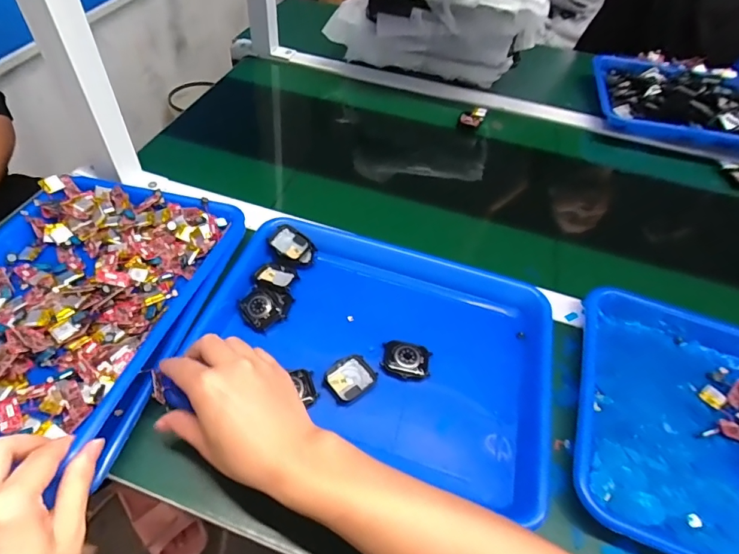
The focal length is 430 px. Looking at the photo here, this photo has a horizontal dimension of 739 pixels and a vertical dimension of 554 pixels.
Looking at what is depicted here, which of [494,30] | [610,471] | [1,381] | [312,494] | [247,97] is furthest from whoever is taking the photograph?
[247,97]

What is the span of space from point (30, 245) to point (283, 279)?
11.05 inches

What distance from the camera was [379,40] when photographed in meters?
0.733

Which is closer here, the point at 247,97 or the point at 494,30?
the point at 494,30

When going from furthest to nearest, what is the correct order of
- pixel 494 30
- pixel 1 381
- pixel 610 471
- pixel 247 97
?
pixel 247 97
pixel 494 30
pixel 610 471
pixel 1 381

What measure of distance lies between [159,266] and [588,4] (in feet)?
4.701

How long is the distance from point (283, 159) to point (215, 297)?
65.1 centimetres

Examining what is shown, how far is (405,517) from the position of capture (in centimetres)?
26.7

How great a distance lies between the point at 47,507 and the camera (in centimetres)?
25.2

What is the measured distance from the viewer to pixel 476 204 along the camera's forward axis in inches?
46.68

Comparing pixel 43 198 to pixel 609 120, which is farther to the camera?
pixel 609 120

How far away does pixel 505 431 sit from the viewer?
40.5cm

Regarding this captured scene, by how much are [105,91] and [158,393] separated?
351mm

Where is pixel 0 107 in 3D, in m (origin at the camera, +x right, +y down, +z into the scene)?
(-0.593, -0.272, 0.644)

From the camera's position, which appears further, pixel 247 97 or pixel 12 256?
pixel 247 97

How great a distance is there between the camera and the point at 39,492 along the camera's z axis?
23.8cm

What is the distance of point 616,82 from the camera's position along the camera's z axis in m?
0.814

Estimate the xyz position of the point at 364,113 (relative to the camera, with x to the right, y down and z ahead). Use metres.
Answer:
(-0.013, -0.322, 0.854)

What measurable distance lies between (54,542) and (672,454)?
480mm

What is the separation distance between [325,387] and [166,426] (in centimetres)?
14.1

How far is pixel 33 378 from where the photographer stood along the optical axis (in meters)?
0.343

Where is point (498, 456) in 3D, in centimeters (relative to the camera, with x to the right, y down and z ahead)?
(11.1, 15.7, 38.9)

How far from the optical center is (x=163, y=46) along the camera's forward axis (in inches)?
54.70
